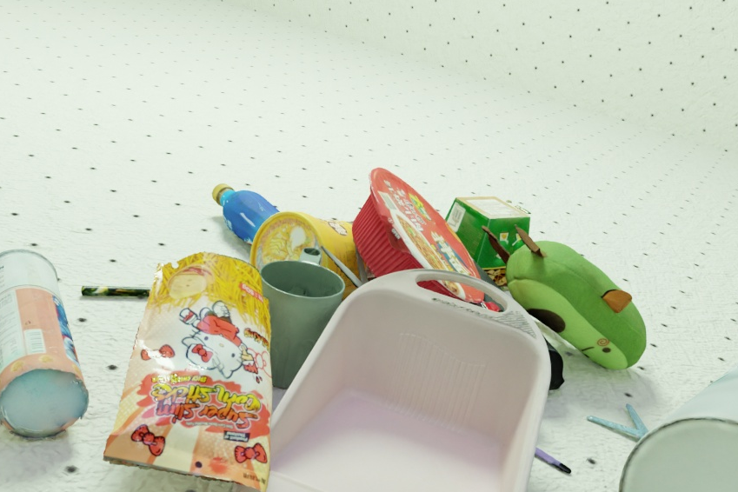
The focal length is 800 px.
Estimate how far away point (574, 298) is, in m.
0.889
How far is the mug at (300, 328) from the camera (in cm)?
80.5
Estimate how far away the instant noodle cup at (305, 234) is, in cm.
93.2
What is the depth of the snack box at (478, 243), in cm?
112.1
